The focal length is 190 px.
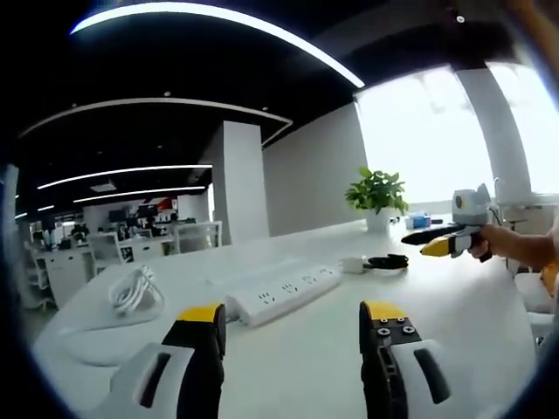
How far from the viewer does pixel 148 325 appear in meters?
0.191

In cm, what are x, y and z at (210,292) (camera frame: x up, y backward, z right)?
(-15.2, -34.1, -16.1)

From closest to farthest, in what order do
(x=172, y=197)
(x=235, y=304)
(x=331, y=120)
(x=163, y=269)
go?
(x=235, y=304) → (x=163, y=269) → (x=331, y=120) → (x=172, y=197)

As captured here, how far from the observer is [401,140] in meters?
1.909

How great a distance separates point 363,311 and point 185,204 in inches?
218.05

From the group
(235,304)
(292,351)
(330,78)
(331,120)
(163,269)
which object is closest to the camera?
(292,351)

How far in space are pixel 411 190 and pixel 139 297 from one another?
8.344 feet

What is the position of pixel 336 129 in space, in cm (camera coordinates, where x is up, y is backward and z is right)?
(140.9, -255.7, 75.4)

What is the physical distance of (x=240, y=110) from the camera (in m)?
2.499

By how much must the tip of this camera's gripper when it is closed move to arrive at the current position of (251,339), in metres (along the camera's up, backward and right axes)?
(-0.096, -0.066, -0.042)

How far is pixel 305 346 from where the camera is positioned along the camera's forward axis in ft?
0.557

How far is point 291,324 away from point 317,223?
290.9 cm

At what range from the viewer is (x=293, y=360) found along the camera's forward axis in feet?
0.486

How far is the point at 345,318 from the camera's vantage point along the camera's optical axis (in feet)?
0.713

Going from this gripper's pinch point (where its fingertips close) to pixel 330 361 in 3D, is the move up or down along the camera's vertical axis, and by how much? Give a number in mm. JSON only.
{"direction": "down", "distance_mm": 89}

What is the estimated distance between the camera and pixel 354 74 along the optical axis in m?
1.655

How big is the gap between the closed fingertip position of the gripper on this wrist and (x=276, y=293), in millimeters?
154

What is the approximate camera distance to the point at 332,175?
2.753 m

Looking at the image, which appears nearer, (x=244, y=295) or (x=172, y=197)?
(x=244, y=295)

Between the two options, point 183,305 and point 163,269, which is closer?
point 183,305

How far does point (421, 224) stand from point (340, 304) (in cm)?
86.3

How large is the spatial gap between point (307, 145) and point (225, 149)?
55.21 inches

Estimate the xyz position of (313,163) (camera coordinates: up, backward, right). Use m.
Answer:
(0.960, -3.015, 0.423)

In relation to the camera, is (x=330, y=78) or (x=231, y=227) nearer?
(x=330, y=78)

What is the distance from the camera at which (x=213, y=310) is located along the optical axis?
95 millimetres

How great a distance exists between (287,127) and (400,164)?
7.417ft

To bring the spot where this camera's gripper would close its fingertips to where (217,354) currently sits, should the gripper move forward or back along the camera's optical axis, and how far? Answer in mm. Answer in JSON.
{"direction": "back", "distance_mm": 60}
